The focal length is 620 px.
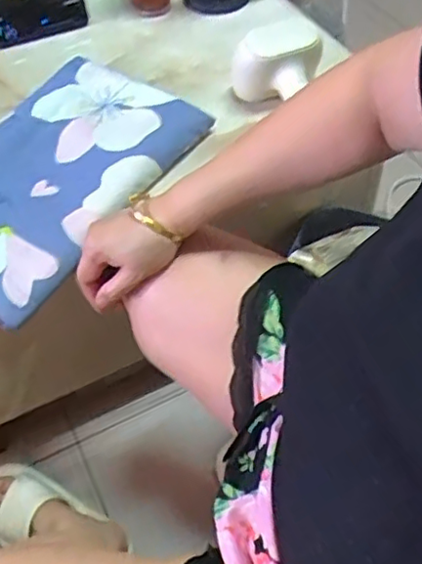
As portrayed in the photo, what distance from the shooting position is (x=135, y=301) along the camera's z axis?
0.613 meters

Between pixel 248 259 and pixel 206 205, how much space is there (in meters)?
0.079

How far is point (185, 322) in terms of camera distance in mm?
610

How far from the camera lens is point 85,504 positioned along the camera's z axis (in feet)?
3.035

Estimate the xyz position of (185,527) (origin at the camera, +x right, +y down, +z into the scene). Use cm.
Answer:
(-4.2, 38.9, 98.8)

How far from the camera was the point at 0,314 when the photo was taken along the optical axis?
66.3 centimetres

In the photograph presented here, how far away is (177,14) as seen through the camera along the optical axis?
0.986m

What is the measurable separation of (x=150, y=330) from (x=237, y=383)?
3.94 inches

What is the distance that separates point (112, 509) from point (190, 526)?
0.421 feet

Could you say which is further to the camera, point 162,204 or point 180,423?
point 180,423

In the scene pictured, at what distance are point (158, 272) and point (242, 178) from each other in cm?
12.6

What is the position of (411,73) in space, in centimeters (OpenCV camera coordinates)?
(14.5, -15.1, 45.5)

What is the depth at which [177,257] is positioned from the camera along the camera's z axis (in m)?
0.609

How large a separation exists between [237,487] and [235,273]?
0.665 ft

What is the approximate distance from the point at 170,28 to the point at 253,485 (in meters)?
0.733

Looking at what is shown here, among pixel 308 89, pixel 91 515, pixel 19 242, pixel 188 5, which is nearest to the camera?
pixel 308 89

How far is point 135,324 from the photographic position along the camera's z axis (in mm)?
622

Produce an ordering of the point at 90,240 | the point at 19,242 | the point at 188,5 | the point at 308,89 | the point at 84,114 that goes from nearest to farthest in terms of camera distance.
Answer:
the point at 308,89 → the point at 90,240 → the point at 19,242 → the point at 84,114 → the point at 188,5

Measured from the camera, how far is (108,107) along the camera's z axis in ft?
2.715

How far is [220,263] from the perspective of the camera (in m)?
0.615

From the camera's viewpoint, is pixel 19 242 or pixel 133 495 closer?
pixel 19 242

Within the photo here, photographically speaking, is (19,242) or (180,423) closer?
(19,242)

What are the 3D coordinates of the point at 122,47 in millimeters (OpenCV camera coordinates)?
(-136, -361, 944)
